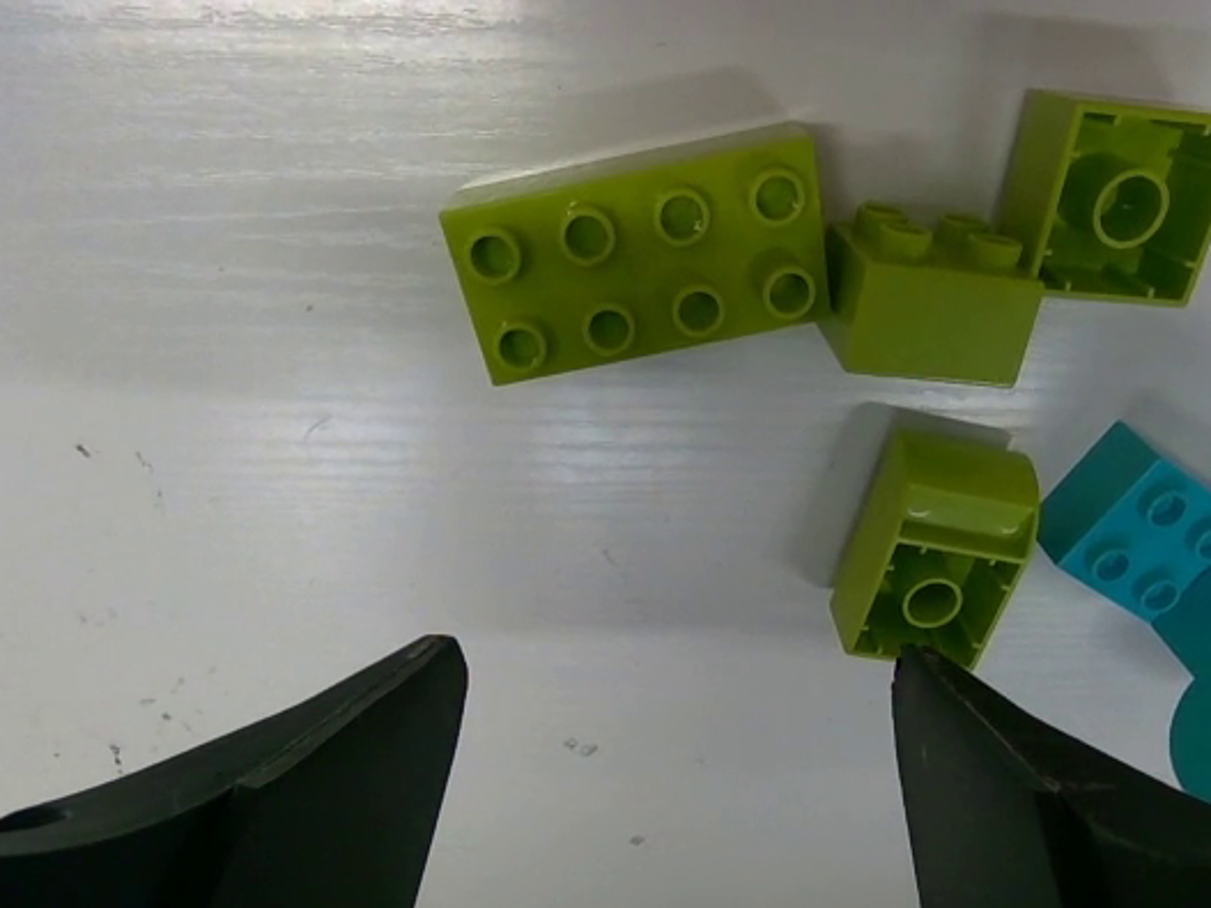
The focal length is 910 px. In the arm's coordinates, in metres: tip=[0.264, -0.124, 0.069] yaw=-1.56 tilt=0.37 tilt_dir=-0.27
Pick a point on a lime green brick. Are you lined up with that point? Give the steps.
Lime green brick: pixel (940, 545)
Going straight down, the gripper lands at: (649, 498)
Error right in the image ≈ 0.058 m
Error up in the image ≈ -0.002 m
Image right, in the arm's axes = (cos(yaw), sin(yaw)) = (cos(-1.56), sin(-1.56)) = (0.011, -1.000)
Image up, in the arm's axes = (-sin(yaw), cos(yaw)) = (1.000, 0.011)
Move = error right × image right + error up × image up = 0.058 × (0.011, -1.000) + (-0.002) × (1.000, 0.011) = (-0.001, -0.058) m
Target = tip + move = (0.264, -0.124) + (-0.001, -0.058) = (0.263, -0.182) m
Distance to move = √((-0.001)² + (-0.058)²) = 0.058 m
Lined up (within 0.02 m)? 0.058 ≥ 0.02, so no
